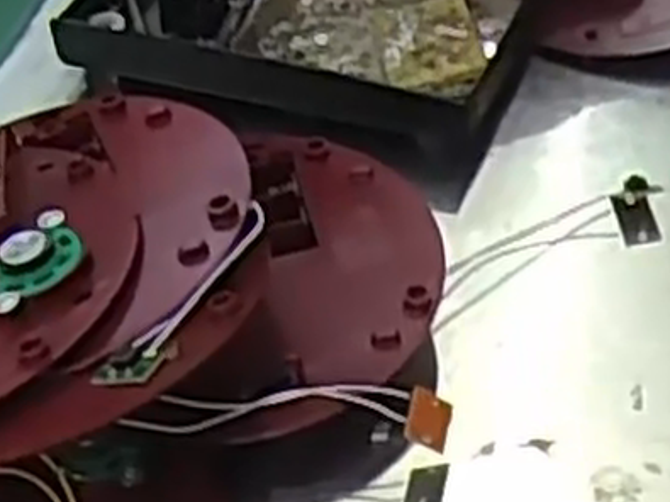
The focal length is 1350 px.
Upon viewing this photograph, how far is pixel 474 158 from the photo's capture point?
473 mm

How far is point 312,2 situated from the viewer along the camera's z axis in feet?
1.721

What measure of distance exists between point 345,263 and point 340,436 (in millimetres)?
59

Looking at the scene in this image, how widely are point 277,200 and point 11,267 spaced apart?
0.373 feet

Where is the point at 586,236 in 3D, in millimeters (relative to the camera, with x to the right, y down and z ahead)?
(82, -5, 450)

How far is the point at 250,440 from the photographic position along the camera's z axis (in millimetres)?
364

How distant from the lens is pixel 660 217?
45.1 cm

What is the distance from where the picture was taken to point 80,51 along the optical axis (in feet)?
1.663

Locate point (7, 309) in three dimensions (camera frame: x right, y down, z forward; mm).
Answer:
(-83, 15, 337)

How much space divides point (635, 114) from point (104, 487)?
23.8 cm

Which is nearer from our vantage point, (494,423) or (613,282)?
(494,423)

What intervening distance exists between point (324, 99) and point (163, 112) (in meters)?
0.087

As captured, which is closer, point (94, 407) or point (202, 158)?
point (94, 407)

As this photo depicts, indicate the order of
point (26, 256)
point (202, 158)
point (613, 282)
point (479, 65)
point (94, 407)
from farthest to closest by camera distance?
point (479, 65), point (613, 282), point (202, 158), point (26, 256), point (94, 407)

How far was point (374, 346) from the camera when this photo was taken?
38.2 centimetres

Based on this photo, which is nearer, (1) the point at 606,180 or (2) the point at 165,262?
(2) the point at 165,262

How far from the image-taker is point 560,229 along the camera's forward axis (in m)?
0.448

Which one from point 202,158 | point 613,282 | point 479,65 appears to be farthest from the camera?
point 479,65

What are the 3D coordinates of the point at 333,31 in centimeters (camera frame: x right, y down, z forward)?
(-0.1, -8.3, 51.2)

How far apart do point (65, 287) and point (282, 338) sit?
0.070 meters

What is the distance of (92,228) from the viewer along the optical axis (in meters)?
0.364

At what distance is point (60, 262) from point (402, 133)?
16.4cm

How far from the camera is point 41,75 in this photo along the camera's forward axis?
0.526 m
